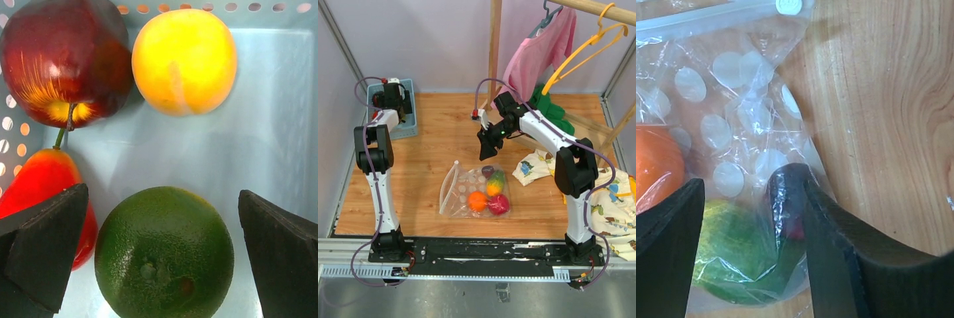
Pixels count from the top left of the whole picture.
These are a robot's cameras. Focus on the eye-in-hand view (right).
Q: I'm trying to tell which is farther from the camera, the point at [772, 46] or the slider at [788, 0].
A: The point at [772, 46].
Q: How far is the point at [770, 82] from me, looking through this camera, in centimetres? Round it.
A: 26 centimetres.
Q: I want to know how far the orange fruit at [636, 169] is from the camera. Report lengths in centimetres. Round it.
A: 24 centimetres.
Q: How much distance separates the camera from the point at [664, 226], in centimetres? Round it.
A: 9 centimetres.
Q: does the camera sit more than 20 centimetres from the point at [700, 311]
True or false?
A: True.
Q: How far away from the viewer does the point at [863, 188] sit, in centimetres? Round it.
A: 25 centimetres.
